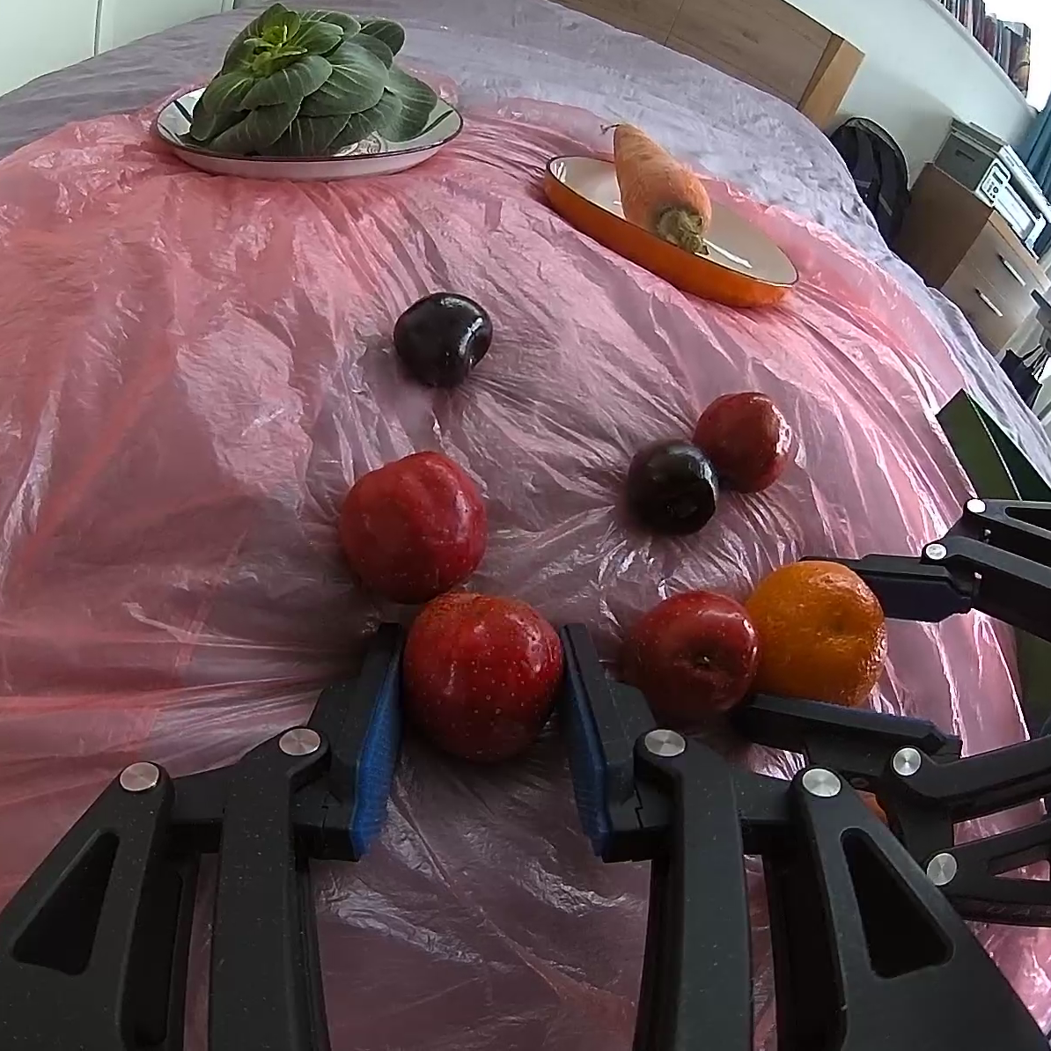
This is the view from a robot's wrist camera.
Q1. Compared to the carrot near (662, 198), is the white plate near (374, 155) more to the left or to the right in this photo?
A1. left

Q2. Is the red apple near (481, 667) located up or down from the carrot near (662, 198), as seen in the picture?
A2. down

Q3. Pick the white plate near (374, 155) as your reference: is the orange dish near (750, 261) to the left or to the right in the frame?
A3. right

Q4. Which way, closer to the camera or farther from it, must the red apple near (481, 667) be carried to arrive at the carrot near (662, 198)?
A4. farther

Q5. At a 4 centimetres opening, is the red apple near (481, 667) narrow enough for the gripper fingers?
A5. yes

